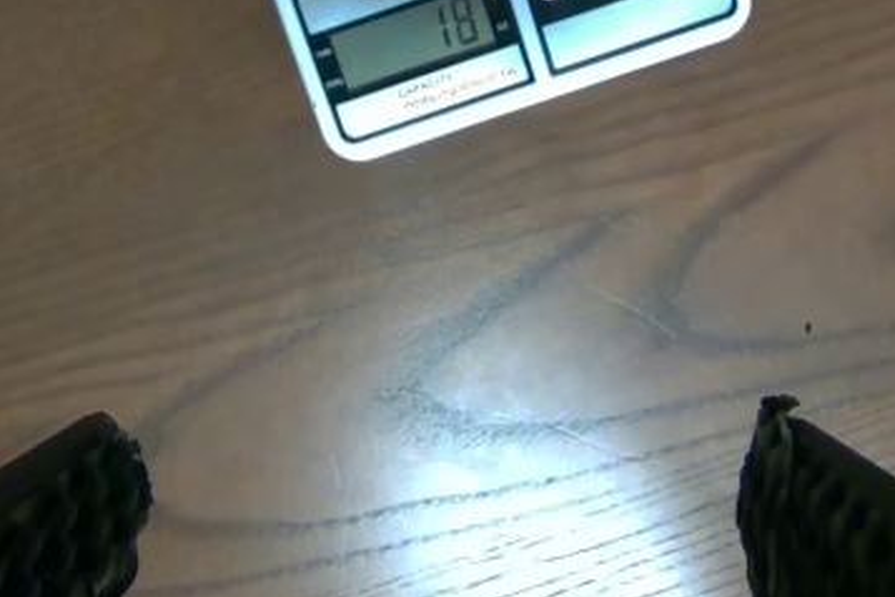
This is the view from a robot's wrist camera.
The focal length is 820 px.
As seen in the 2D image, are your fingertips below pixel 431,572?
no

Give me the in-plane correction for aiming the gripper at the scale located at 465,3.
0.007 m right; 0.006 m up

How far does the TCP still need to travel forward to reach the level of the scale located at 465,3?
0.197 m

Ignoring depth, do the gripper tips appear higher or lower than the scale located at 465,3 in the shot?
lower

